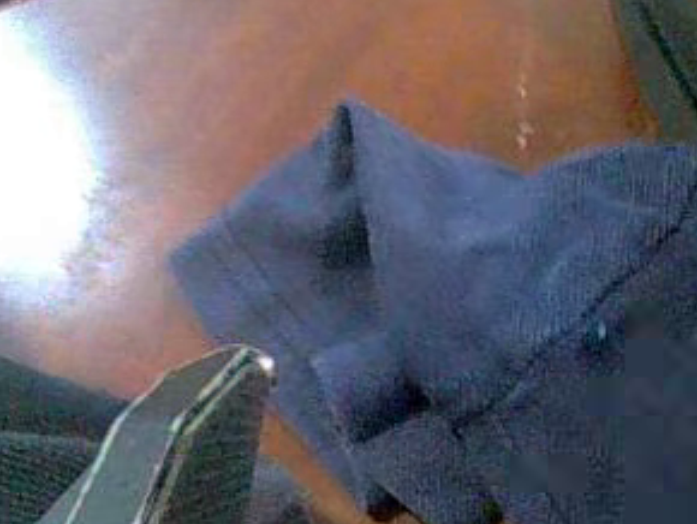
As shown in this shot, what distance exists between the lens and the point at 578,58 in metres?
0.24

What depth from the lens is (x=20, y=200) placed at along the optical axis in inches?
10.43

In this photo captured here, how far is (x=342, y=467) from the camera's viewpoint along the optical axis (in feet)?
0.60

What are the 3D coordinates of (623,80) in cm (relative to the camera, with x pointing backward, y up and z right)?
(-23.3, 4.5, 6.8)

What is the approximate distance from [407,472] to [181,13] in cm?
17.5

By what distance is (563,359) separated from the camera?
6.54 inches

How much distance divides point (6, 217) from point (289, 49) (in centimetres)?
8.6

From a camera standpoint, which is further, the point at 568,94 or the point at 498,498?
the point at 568,94

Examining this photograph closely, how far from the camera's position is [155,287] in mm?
235

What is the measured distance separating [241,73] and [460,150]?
0.08m

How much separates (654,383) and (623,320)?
0.01 metres

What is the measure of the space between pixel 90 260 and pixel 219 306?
0.152ft

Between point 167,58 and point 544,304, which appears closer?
point 544,304

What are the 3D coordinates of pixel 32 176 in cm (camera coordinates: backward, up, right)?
(-26.9, 2.3, -8.2)

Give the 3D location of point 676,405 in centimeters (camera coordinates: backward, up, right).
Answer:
(-15.7, -2.4, 5.5)

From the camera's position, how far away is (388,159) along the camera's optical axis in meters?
0.20

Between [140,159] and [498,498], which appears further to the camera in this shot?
[140,159]

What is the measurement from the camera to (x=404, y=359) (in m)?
0.18

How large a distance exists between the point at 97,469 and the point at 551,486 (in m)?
0.10

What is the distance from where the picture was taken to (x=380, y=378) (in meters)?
0.18

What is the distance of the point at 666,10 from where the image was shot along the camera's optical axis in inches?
8.26
